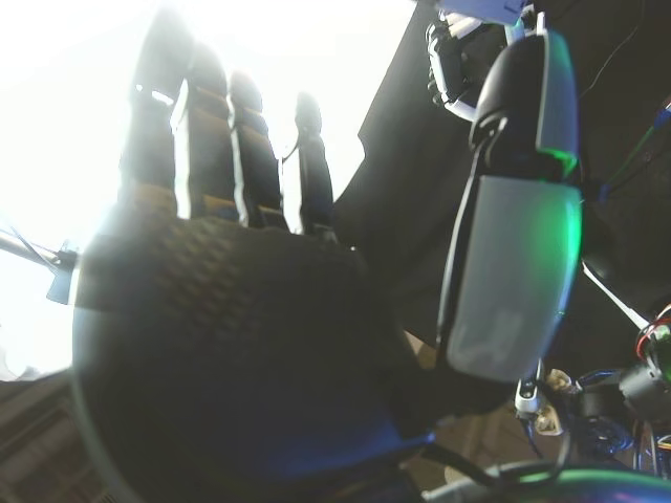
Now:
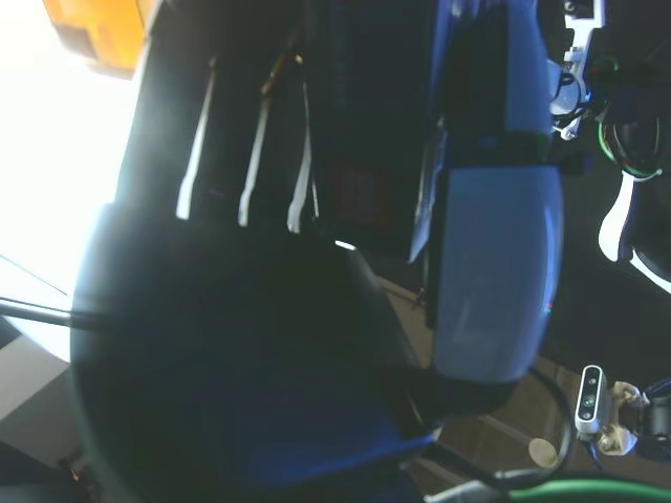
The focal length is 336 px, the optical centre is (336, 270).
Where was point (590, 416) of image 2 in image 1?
[530, 395]
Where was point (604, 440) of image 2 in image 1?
[541, 420]
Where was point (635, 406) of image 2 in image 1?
[569, 392]
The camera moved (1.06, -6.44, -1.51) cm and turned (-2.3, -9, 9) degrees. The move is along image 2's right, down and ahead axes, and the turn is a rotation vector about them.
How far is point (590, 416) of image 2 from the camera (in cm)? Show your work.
Same point in image 1: (530, 395)
Lens distortion: too large to triangulate
Depth ≈ 30.0 cm
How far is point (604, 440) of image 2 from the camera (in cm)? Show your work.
Same point in image 1: (541, 420)
Lens distortion: too large to triangulate
Depth ≈ 30.2 cm
